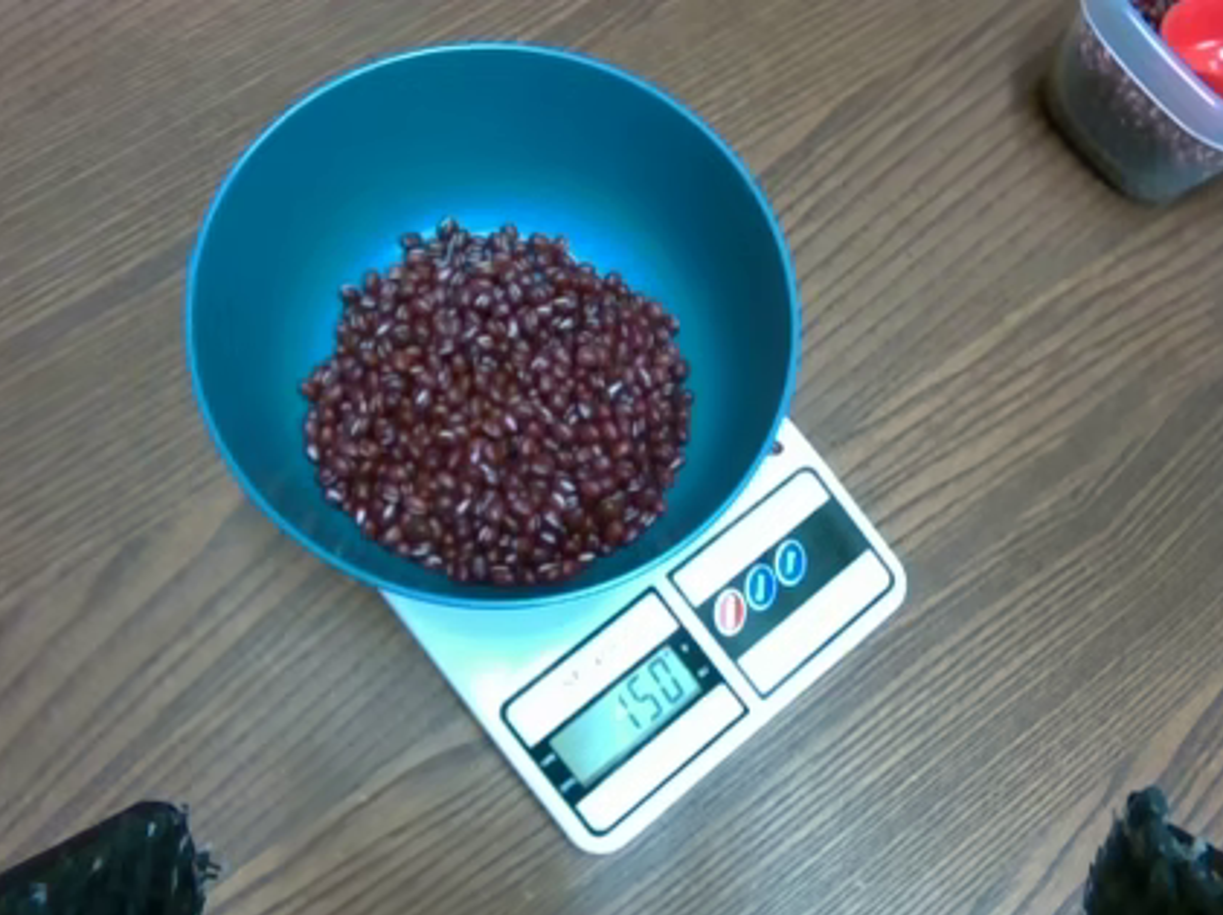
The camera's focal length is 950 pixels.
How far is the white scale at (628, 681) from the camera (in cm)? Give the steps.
Physical size ≈ 15.1 cm
Edges: (488, 734), (830, 474)
Size in pixels = √((830 - 488)² + (734 - 474)²) = 430 px
Distance from the camera = focal length · physical size / size in pixels = 950 · 15.1 / 430 = 33.4 cm
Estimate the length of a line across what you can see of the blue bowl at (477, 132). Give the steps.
Physical size ≈ 16.6 cm
Edges: (187, 325), (797, 325)
Size in pixels = 797 - 187 = 610 px
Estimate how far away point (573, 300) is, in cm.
32.0
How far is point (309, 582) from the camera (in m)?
0.34
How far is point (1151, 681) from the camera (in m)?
0.36
